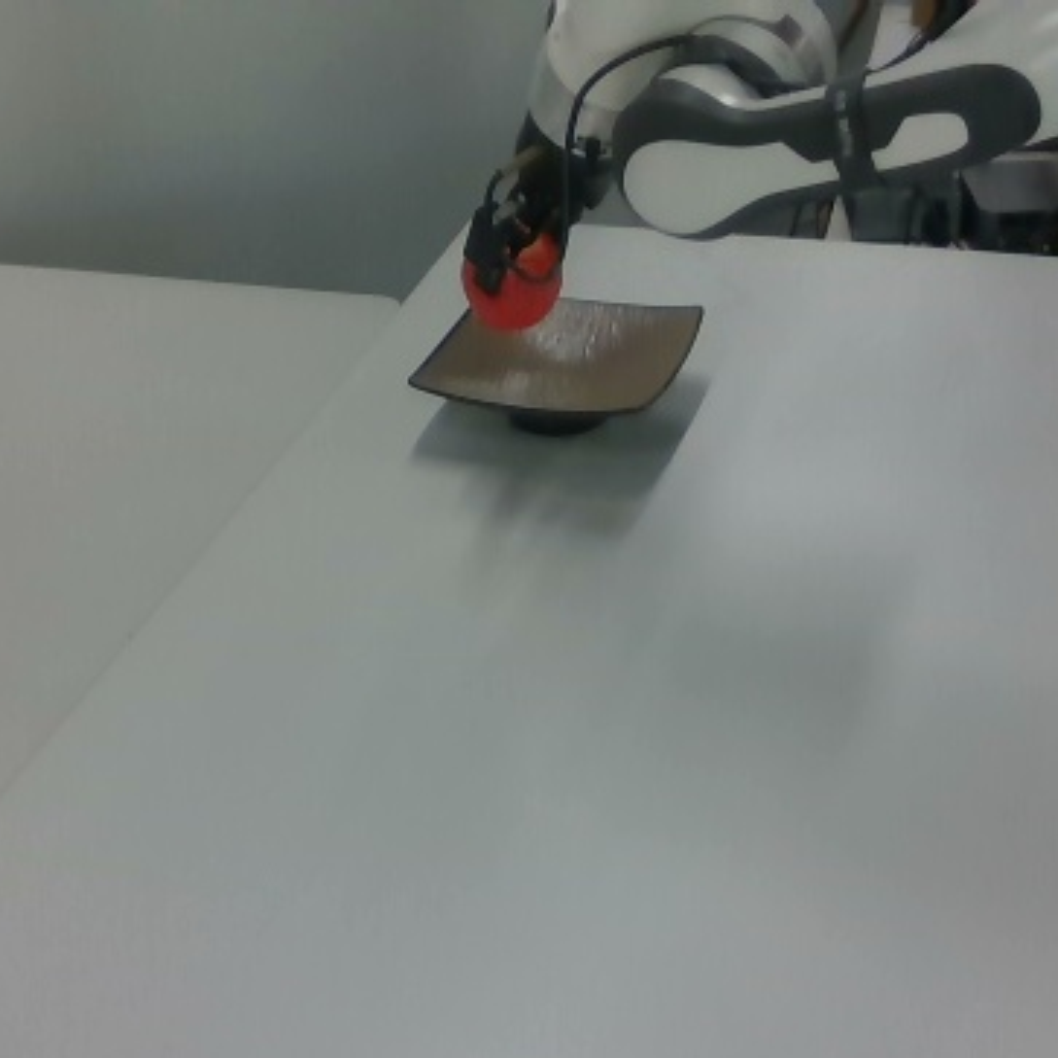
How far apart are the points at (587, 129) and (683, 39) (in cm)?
9.4
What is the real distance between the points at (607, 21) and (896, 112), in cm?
21.4
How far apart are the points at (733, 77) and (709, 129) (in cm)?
4.9
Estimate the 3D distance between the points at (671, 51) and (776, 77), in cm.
8.0
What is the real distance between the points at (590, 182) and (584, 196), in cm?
1.5
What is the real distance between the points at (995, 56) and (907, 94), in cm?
4.9
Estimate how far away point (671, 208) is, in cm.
110.2
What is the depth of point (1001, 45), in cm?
97.6
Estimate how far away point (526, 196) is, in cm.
129.1
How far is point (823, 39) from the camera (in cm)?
112.9
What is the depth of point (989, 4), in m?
0.992
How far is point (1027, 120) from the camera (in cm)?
98.9
